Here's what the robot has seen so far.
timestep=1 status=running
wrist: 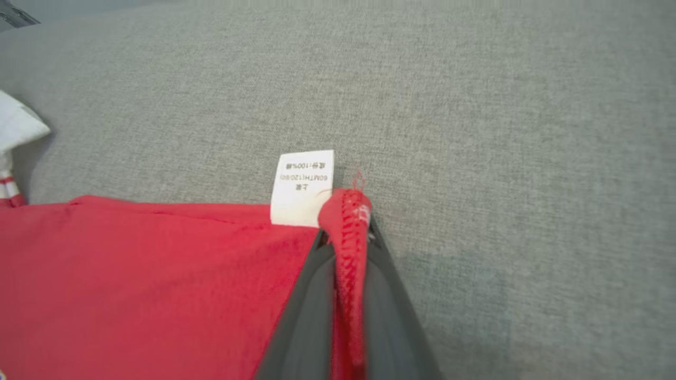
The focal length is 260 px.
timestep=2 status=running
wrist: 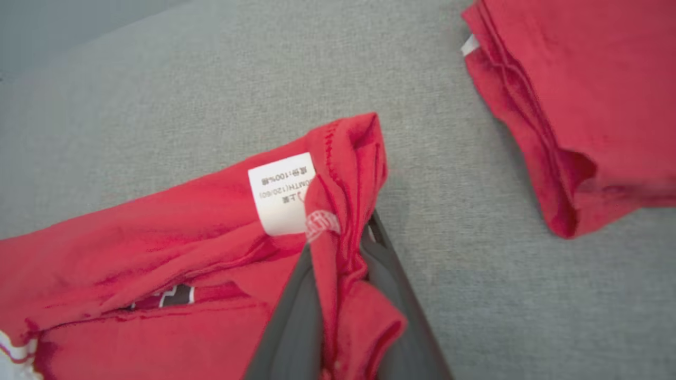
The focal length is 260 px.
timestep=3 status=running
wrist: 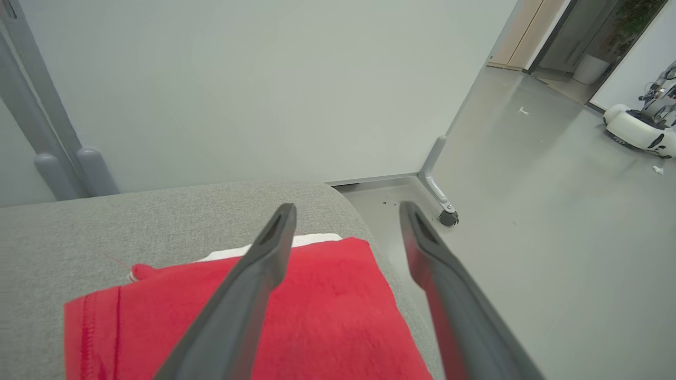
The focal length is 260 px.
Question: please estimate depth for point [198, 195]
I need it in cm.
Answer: 32.0

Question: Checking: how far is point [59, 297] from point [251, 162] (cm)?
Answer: 50.1

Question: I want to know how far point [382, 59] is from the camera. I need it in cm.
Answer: 61.7

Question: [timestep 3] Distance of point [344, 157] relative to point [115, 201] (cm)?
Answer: 58.3

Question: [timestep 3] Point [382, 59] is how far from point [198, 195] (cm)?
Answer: 51.5

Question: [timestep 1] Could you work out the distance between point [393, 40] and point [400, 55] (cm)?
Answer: 1.3

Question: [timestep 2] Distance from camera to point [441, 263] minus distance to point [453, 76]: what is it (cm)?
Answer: -2.8

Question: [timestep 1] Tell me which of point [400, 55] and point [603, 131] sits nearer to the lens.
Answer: point [603, 131]

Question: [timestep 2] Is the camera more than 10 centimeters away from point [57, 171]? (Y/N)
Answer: Y

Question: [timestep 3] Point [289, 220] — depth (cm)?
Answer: 9.9

